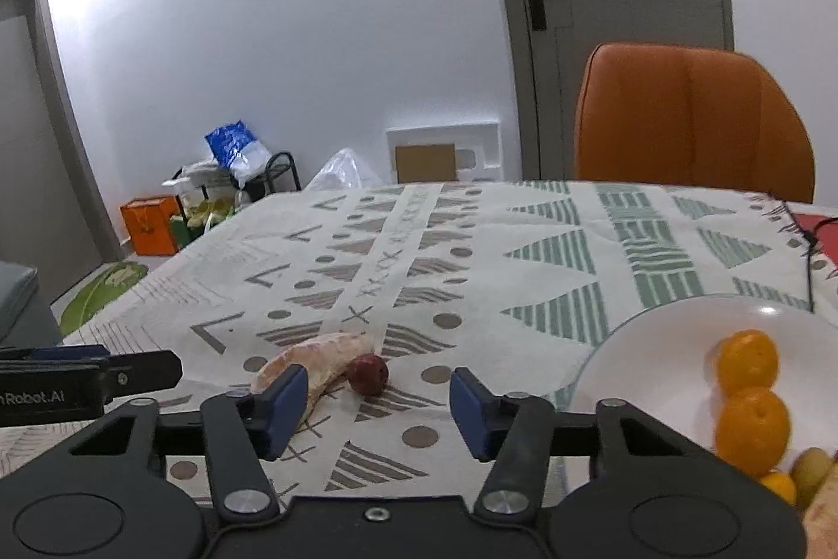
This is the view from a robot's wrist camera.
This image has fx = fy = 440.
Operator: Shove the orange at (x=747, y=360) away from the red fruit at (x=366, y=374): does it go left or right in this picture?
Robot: Right
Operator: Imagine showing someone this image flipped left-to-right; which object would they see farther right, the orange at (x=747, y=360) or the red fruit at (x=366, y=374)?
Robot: The red fruit
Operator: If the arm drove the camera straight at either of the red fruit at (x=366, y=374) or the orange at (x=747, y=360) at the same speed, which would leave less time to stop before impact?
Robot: The orange
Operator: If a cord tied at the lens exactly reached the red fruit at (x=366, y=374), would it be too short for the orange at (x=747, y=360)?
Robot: No
